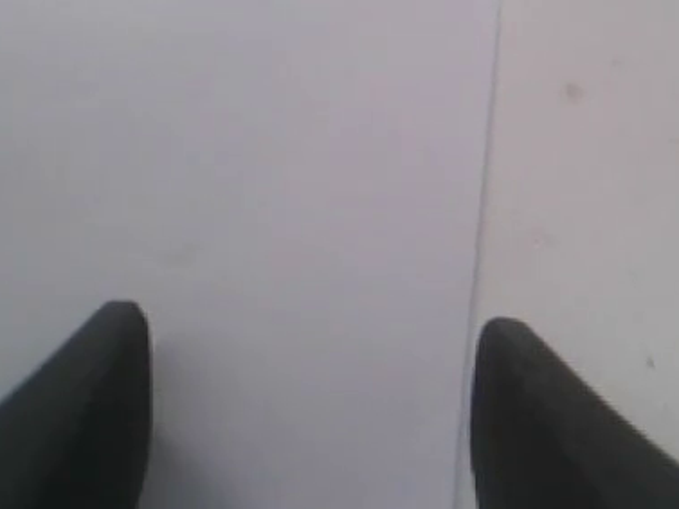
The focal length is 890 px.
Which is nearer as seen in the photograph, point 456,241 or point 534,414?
point 534,414

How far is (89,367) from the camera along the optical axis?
0.327 feet

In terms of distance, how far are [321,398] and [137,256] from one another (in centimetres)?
3.6

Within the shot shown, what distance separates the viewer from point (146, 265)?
0.138 metres

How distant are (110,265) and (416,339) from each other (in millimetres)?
49

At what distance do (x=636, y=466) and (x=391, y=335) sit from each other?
6.0cm

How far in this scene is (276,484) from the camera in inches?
5.26

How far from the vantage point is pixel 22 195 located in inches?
5.38

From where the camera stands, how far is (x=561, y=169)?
155 mm

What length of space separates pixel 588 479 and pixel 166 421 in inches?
2.73

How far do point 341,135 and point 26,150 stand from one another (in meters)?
0.051

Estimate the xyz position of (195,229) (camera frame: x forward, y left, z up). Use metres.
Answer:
(0.140, 0.023, 0.004)

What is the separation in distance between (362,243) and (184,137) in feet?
0.111

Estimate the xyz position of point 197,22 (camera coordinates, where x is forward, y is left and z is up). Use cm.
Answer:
(14.9, 2.4, 4.0)

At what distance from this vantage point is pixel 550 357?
0.108m

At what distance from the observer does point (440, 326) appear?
0.472ft

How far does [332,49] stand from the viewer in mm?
153

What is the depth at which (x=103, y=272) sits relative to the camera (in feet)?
0.447

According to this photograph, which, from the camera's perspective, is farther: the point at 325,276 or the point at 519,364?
the point at 325,276

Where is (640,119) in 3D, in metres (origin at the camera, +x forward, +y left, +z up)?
(0.160, -0.054, 0.024)

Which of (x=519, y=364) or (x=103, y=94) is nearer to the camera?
(x=519, y=364)
